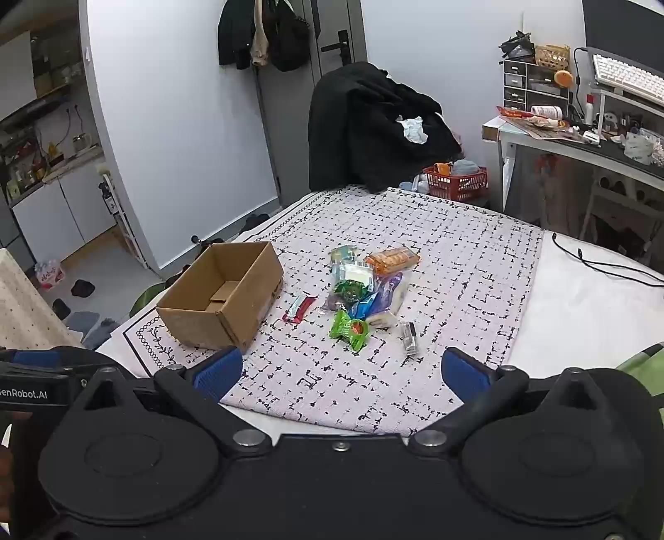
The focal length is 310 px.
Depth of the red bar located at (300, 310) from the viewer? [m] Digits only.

0.537

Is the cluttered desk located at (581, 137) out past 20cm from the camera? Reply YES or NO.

YES

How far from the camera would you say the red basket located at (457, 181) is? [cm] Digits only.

77.3

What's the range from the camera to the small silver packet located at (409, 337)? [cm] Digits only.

42.9

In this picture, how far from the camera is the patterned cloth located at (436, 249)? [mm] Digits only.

625

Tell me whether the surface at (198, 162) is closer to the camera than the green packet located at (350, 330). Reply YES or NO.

NO

